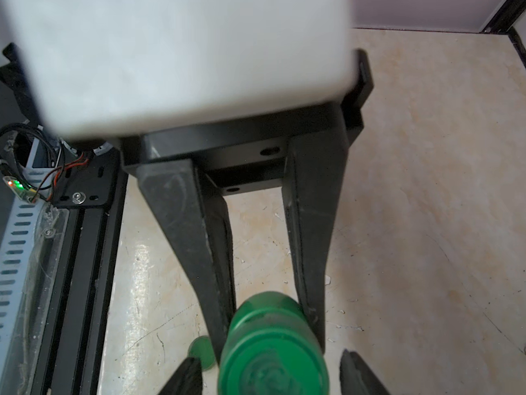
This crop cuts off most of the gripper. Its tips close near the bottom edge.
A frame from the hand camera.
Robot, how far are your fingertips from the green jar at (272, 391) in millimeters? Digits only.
16
